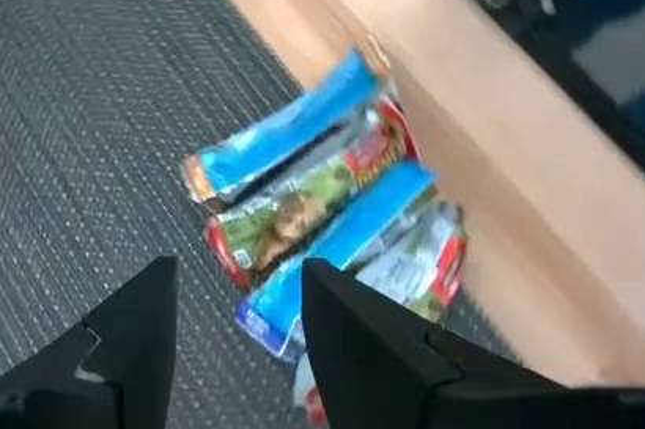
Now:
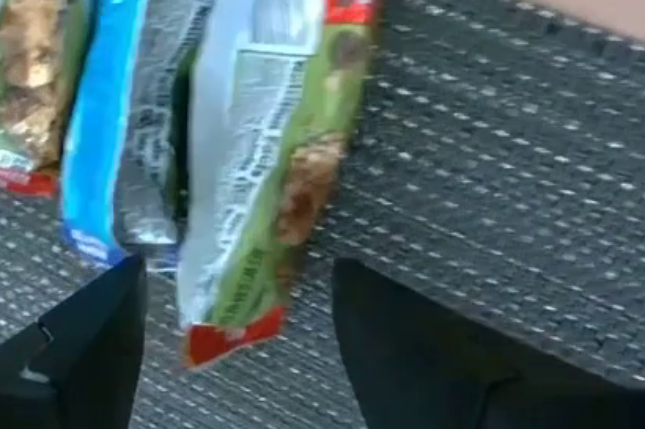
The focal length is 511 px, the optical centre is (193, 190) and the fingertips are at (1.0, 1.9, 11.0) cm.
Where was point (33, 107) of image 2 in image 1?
[275, 243]
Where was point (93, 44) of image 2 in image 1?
[324, 233]
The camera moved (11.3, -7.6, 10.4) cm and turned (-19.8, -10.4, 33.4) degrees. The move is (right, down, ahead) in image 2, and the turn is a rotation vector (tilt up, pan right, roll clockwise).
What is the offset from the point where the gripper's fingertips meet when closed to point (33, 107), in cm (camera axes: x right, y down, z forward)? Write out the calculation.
In image 1: (275, 243)
Lens distortion: small
With the camera's turn undone = (275, 243) rotated by (19.8, 10.4, -33.4) degrees = (339, -17)
Shift in x = 339 − 33 = 306 px
Pixels from centre = 339 − 193 = 146 px
Depth = (focal length × move right − pixels from centre × move ahead) / shift = (511 × 11.3 − 146 × 10.4) / 306 = (5774.3 − 1518.4) / 306 = 4255.9 / 306 = 13.9 cm
Right of the camera = (x − centre x) × depth / focal length = (33 − 193) × 13.9 / 511 = -4.4 cm
Down from the camera = (y − centre y) × depth / focal length = (107 − 190) × 13.9 / 511 = -2.3 cm
Offset = (right, down, depth) − fingertips = (-4.4, -2.3, 13.9) − (1.0, 1.9, 11.0) = (-5.4, -4.2, 2.9) cm
Would closing now pinch that exact spot? no
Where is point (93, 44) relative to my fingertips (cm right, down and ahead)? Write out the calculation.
In image 1: (324, 233)
Lens distortion: small
With the camera's turn undone = (324, 233) rotated by (19.8, 10.4, -33.4) degrees = (383, -61)
Shift in x = 383 − 93 = 290 px
Pixels from centre = 383 − 193 = 190 px
Depth = (focal length × move right − pixels from centre × move ahead) / shift = (511 × 11.3 − 190 × 10.4) / 290 = (5774.3 − 1976) / 290 = 3798.3 / 290 = 13.1 cm
Right of the camera = (x − centre x) × depth / focal length = (93 − 193) × 13.1 / 511 = -2.6 cm
Down from the camera = (y − centre y) × depth / focal length = (44 − 190) × 13.1 / 511 = -3.7 cm
Offset = (right, down, depth) − fingertips = (-2.6, -3.7, 13.1) − (1.0, 1.9, 11.0) = (-3.6, -5.6, 2.1) cm
Would closing now pinch that exact spot? no
